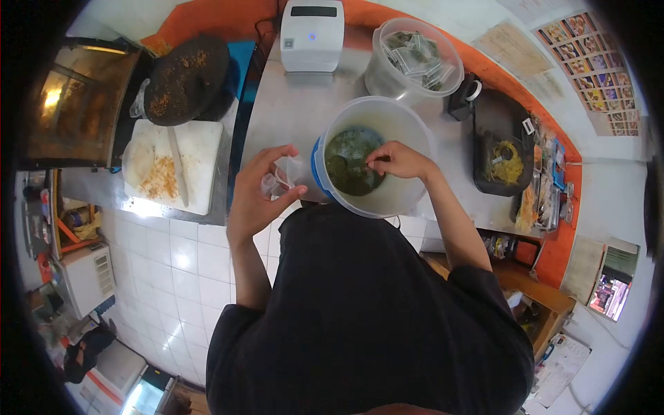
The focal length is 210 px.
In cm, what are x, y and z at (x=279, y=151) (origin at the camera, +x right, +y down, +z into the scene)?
(-8.3, -8.0, 28.2)

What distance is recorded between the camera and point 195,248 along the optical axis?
4.542ft

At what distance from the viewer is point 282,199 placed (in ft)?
0.989

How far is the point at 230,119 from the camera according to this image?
0.567 metres

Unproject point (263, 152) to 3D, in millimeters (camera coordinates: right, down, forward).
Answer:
(-106, -80, 279)

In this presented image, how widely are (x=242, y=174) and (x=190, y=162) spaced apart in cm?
43.6

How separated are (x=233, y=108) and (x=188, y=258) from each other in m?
1.387

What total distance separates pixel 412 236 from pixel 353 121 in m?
1.227

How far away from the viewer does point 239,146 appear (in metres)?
0.579

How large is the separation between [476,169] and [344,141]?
1.816ft

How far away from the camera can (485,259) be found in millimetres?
331

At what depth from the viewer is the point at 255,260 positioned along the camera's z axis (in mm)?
354

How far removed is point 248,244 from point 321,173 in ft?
0.636

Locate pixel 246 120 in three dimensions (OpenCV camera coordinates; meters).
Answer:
(-0.286, -0.272, 0.572)

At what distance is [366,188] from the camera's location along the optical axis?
2.116ft

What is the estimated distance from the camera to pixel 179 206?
553 millimetres

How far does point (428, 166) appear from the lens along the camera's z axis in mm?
385
